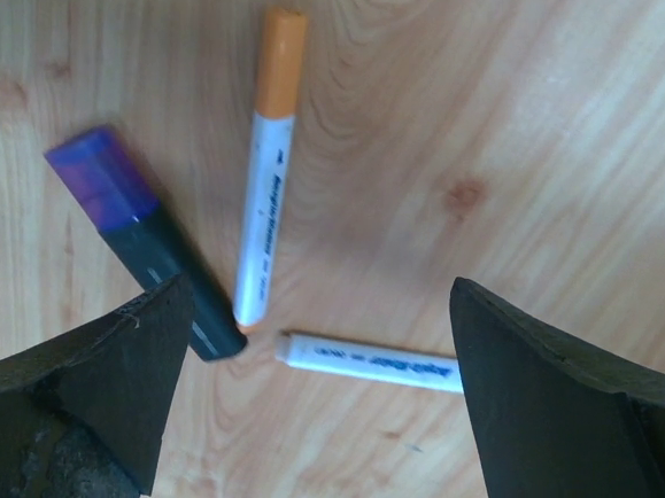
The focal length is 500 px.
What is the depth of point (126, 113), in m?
0.169
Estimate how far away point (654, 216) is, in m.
0.162
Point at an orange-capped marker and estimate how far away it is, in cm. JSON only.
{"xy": [270, 165], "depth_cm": 16.1}
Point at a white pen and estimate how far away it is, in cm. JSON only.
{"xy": [370, 362], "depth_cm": 20.4}
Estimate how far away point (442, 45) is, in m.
0.144
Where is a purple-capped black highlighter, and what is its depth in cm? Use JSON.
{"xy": [131, 223], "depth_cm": 17.4}
